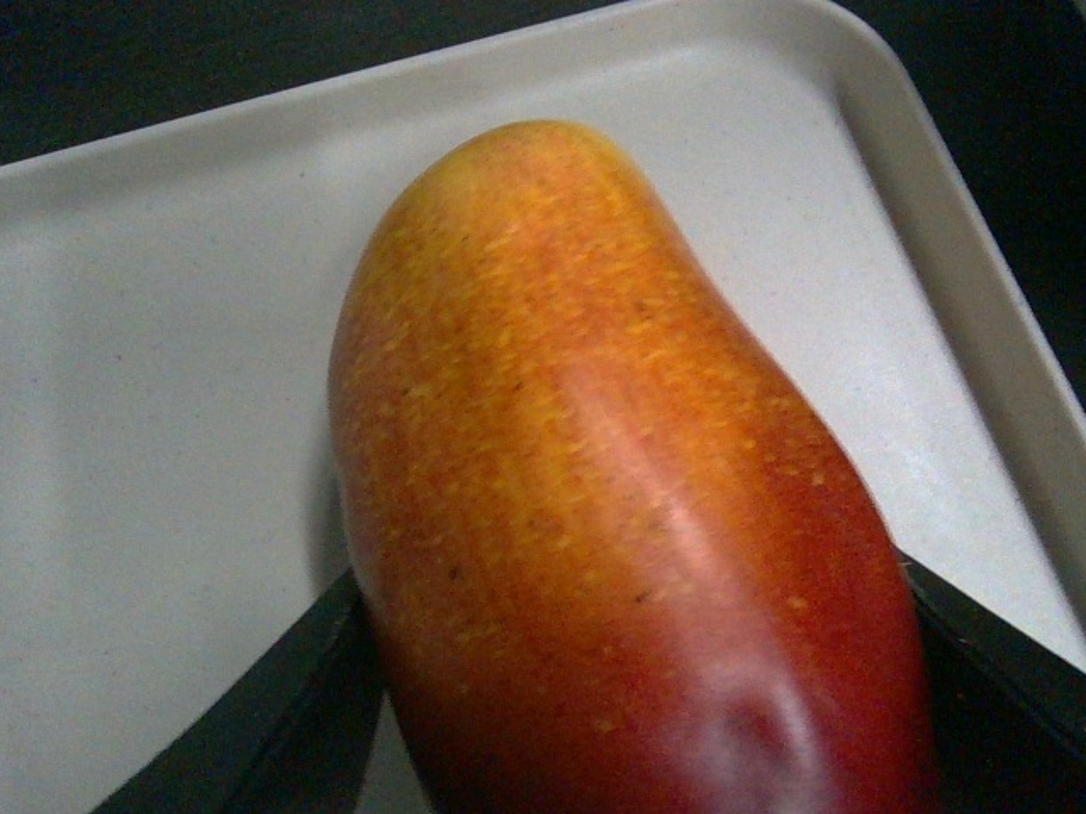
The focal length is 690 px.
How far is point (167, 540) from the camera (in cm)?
12.3
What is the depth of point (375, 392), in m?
0.075
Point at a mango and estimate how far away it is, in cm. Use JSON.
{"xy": [628, 568], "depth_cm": 6.2}
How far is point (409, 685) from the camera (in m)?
0.071
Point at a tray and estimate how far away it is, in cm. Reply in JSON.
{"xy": [179, 255], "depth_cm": 13.7}
